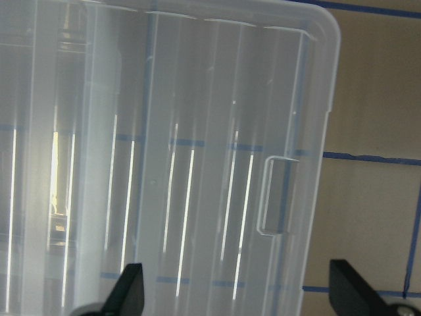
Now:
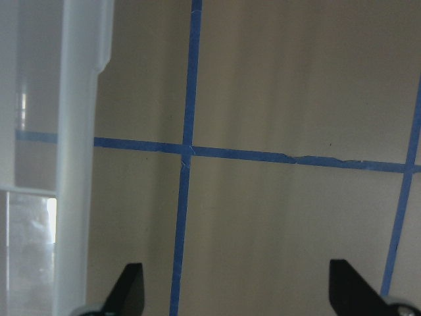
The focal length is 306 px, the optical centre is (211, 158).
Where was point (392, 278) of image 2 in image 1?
[417, 235]
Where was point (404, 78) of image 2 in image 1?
out of view
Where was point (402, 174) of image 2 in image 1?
out of view
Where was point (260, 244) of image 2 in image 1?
[333, 212]
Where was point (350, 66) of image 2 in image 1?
[389, 100]
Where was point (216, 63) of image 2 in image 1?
[309, 98]
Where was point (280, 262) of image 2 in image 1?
[346, 224]
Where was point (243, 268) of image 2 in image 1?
[322, 229]
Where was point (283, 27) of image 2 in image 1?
[349, 77]
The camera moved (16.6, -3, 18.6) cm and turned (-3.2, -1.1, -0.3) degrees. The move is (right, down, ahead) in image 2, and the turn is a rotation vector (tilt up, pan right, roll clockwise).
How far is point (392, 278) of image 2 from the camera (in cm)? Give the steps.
Same point in image 1: (417, 235)
Lens distortion: small
Without the rotation = (417, 235) rotated by (3.2, 1.1, 0.3) degrees = (423, 219)
Shift in y = 219 - 278 = -59 px
Pixels from centre = 219 - 158 = 61 px
Depth = (focal length · move down - pixels from centre · move ahead) / shift = (306 · (-3) - 61 · 18.6) / (-59) = (-918 - 1134.6) / (-59) = -2052.6 / (-59) = 34.8 cm
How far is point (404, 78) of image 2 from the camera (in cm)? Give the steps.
Same point in image 1: out of view, so can't triangulate
Estimated depth ≈ 31.3 cm
